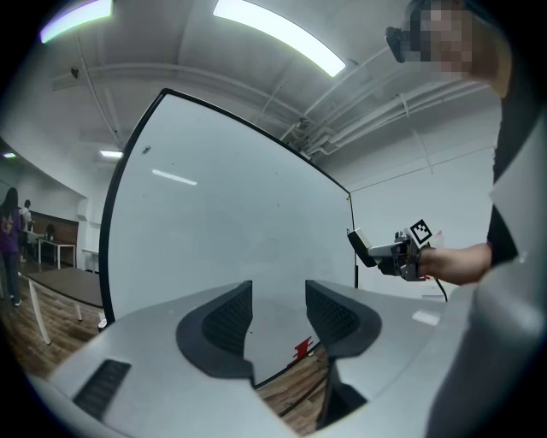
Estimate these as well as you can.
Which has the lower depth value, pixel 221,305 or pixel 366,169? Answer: pixel 221,305
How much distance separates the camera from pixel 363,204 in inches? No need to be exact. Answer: 69
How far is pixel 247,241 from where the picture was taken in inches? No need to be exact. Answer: 13
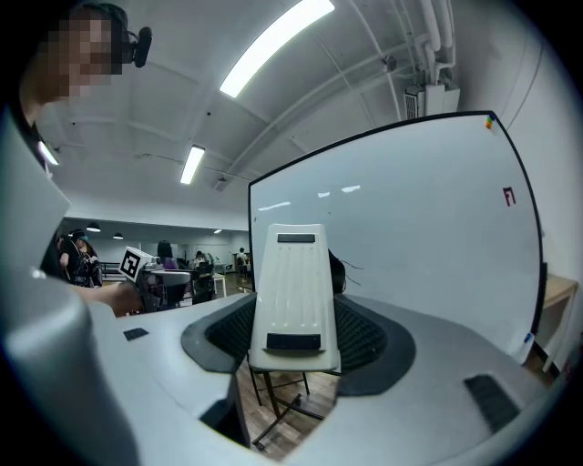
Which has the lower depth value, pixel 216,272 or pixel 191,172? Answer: pixel 191,172
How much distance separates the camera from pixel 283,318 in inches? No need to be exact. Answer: 3
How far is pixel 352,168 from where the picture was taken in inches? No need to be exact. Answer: 17
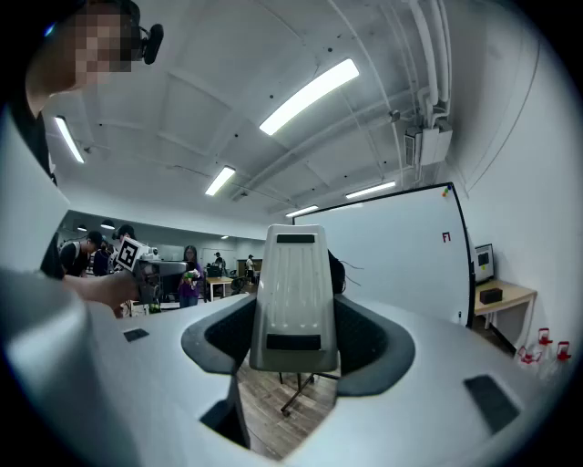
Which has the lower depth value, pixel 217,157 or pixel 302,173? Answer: pixel 217,157
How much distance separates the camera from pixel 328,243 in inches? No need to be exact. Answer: 39
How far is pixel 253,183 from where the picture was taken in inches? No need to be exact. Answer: 153
